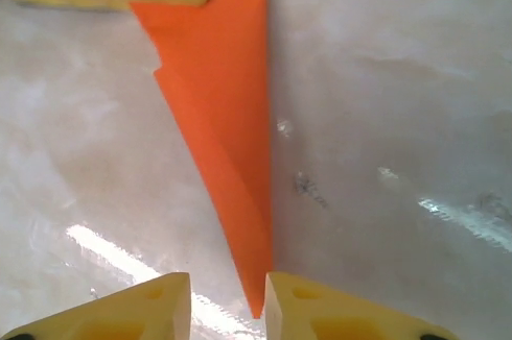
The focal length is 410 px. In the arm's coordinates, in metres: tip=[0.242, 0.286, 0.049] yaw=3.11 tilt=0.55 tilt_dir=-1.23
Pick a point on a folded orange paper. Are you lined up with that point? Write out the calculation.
Folded orange paper: at (227, 122)
Spot straight below the gripper: (256, 252)
Offset right in the image: about -0.008 m
Offset up in the image: about 0.042 m
Image right, in the arm's axes = (cos(yaw), sin(yaw)) = (cos(3.11), sin(3.11)) = (-1.000, 0.032)
Image up, in the arm's axes = (-sin(yaw), cos(yaw)) = (-0.032, -1.000)
Move = offset right * image right + offset up * image up = -0.008 * (-1.000, 0.032) + 0.042 * (-0.032, -1.000) = (0.007, -0.042) m
Goal = tip + move = (0.242, 0.286) + (0.007, -0.042) = (0.249, 0.244) m
Distance to move = sqrt(0.007^2 + (-0.042)^2) = 0.043 m
Lined up (within 0.02 m)? 0.043 >= 0.02, so no
